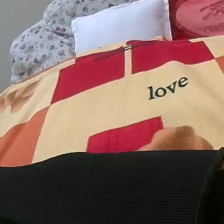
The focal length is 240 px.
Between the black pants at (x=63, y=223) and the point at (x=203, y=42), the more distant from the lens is the point at (x=203, y=42).
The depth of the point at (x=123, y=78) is thirty-six centimetres.
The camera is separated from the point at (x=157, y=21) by ninety-one centimetres.
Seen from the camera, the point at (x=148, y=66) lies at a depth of thirty-six centimetres.
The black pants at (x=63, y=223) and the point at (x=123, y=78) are twenty-five centimetres apart.
